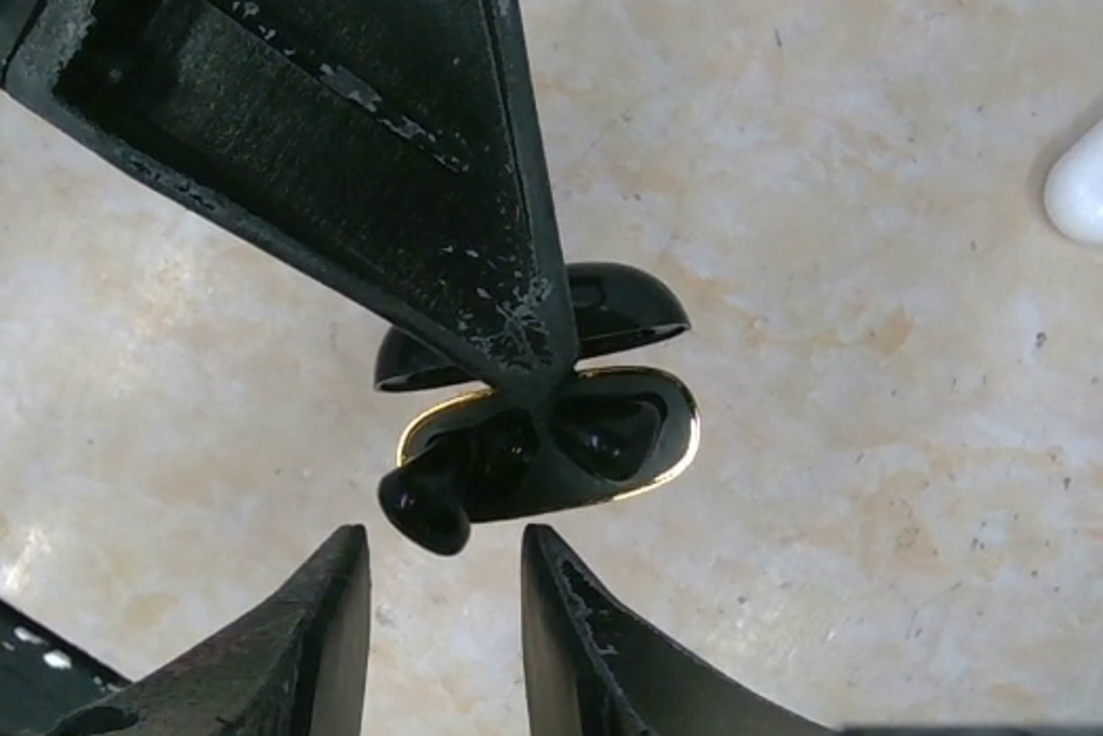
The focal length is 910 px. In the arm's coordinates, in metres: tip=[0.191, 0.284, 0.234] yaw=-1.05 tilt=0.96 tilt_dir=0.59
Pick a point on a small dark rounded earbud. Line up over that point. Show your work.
Small dark rounded earbud: at (601, 427)
Spot straight below the gripper: (445, 543)
Error right in the image: about 0.026 m
Error up in the image: about 0.020 m
Image right, in the arm's axes = (cos(yaw), sin(yaw)) = (cos(-1.05), sin(-1.05)) = (0.498, -0.867)
Image up, in the arm's axes = (-sin(yaw), cos(yaw)) = (0.867, 0.498)
Move = error right * image right + error up * image up = 0.026 * (0.498, -0.867) + 0.020 * (0.867, 0.498) = (0.030, -0.013) m
Goal = tip + move = (0.191, 0.284) + (0.030, -0.013) = (0.221, 0.271) m
Length of the move = sqrt(0.030^2 + (-0.013)^2) = 0.033 m
Lined up already (within 0.02 m)? 0.033 >= 0.02, so no
